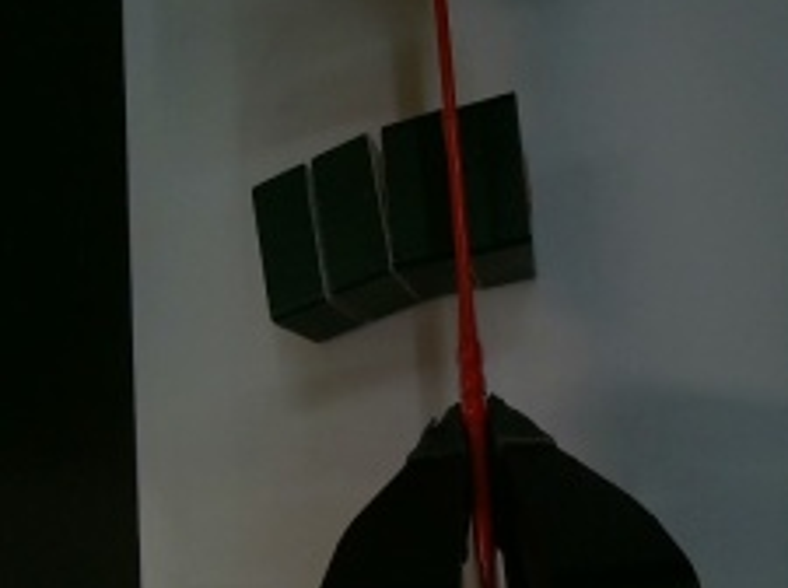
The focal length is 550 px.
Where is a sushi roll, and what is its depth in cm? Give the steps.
Location: (365, 236)
Edges: (321, 240), (382, 224)
Span in pixels = √((382 - 321)² + (240 - 224)²) = 63 px
Actual span ≈ 2.1 cm
Distance from the camera = focal length · actual span / span in pixels = 550 · 2.1 / 63 = 18.3 cm
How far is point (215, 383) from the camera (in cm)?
22.4
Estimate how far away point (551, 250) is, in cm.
20.1
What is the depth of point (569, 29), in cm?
20.6
